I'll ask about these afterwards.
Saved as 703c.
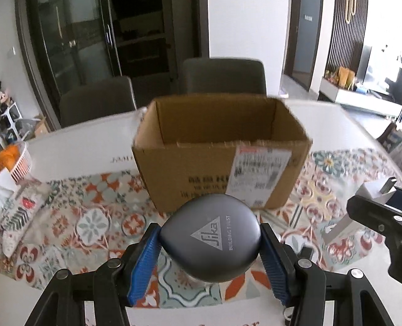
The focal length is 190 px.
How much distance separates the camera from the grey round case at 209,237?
The depth is 9.7 centimeters.

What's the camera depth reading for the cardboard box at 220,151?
About 22.8 centimeters from the camera.

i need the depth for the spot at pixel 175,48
Depth: 142.6 centimeters.

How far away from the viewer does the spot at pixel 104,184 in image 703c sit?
Looks like 40.2 centimeters.

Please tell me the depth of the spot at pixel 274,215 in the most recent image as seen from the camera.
Its depth is about 32.1 centimeters.

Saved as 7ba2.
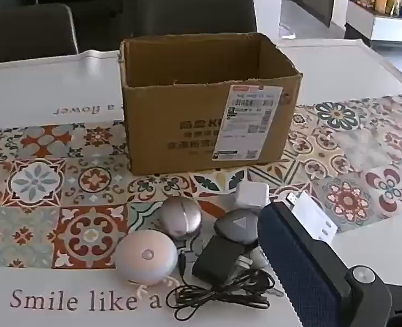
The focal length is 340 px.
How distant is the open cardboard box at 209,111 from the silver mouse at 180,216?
~14.0 centimeters

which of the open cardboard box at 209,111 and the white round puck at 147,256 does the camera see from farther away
The open cardboard box is more distant.

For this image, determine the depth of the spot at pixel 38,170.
It's about 48.7 centimeters away.

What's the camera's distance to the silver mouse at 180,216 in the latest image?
Looks like 41.5 centimeters.

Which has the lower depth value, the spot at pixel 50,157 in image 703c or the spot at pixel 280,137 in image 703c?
It looks like the spot at pixel 280,137 in image 703c is nearer.

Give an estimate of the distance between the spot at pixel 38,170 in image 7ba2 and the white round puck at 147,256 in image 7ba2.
About 25.0 centimeters.

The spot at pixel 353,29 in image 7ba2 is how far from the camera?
Close to 260.2 centimeters.

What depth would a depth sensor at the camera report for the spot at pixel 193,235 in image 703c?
The camera is 9.9 centimeters from the spot at pixel 193,235 in image 703c.

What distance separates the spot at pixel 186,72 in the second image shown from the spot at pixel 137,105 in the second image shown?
About 17.6 centimeters, straight-line.

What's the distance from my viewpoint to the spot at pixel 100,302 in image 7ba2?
35.1 centimeters.

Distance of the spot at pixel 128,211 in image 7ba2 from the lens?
Roughly 44.8 centimeters.

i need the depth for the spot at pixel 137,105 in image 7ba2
Its depth is about 40.8 centimeters.

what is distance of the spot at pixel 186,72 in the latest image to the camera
It's roughly 55.4 centimeters from the lens.

